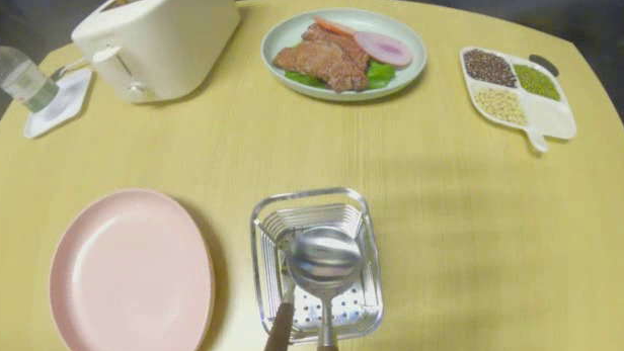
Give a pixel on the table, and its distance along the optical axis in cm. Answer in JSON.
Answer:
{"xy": [487, 282], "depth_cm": 27.0}

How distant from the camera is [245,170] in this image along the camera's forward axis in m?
0.344

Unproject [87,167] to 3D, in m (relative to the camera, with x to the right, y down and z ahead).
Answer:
(-0.295, -0.034, 0.370)

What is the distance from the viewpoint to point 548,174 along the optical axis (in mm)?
326

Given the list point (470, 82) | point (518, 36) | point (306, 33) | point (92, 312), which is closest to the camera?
point (92, 312)

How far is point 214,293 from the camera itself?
0.282 metres

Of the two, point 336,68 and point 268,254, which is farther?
point 336,68

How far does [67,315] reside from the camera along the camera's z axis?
25.9 cm

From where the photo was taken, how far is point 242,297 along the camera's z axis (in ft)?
0.912

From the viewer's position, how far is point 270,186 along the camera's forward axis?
1.090ft

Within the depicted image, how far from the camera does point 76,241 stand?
298 mm

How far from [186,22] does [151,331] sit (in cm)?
38.4

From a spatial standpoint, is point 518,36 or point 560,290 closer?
point 560,290

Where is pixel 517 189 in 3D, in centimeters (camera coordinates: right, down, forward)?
(22.4, 0.5, 31.8)

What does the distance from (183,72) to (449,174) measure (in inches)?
13.00

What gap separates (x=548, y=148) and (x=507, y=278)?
20.8 centimetres

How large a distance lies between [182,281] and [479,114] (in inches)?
15.43

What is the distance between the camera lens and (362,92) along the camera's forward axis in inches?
13.83
